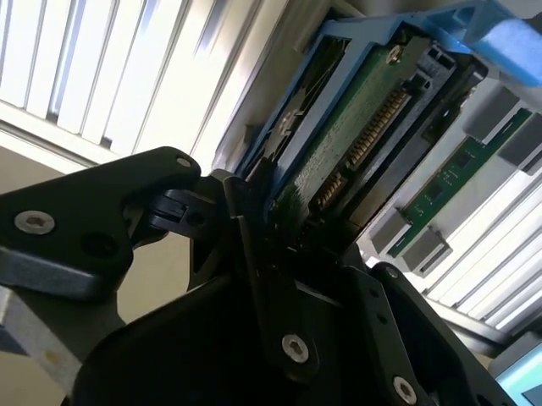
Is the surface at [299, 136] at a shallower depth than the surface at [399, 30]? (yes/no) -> no
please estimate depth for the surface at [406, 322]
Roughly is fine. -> Its depth is about 4 inches.
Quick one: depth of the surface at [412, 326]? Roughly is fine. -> Maybe 4 inches.
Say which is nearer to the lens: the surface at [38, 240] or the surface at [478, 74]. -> The surface at [38, 240] is closest.
